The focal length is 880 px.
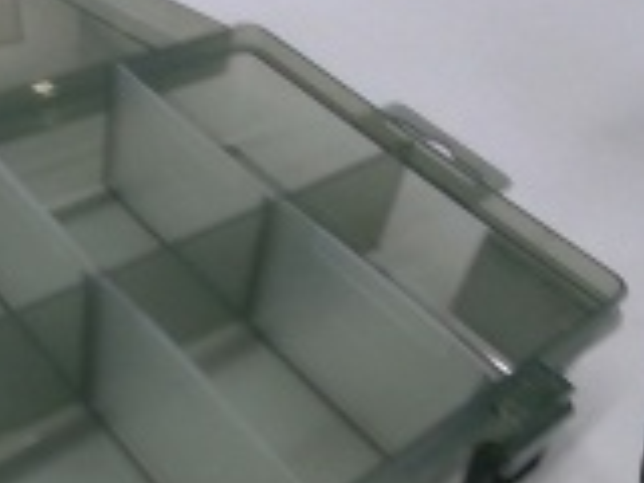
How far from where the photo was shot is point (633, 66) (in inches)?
15.08

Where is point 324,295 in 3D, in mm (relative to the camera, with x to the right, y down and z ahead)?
(0, 12, 198)

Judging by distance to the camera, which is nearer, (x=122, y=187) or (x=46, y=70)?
(x=122, y=187)

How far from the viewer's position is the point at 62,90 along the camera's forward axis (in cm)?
21.7

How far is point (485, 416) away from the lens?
0.171 metres

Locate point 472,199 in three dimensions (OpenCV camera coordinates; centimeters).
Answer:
(3.6, -1.0, 22.4)

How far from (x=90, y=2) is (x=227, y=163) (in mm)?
148

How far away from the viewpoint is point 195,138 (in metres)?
0.211

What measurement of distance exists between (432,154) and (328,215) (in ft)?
0.106

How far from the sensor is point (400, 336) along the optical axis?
18.5cm

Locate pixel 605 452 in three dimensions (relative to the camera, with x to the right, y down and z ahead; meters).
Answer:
(0.068, 0.052, 0.221)

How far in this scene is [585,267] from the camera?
20.7cm

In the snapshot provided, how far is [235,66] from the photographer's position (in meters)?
0.260

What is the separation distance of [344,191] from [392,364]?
0.158 feet

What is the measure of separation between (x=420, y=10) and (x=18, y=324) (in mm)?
268

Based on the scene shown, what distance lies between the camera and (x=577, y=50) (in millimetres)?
383

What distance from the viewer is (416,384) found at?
18.6 centimetres

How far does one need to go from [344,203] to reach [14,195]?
81mm

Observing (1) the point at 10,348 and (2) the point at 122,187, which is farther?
(2) the point at 122,187

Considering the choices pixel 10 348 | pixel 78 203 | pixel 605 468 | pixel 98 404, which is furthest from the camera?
pixel 78 203

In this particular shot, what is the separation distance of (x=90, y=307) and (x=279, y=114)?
10.7cm

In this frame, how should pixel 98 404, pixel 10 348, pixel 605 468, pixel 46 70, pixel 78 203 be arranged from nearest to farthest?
1. pixel 10 348
2. pixel 98 404
3. pixel 605 468
4. pixel 78 203
5. pixel 46 70

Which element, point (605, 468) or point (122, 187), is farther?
point (122, 187)
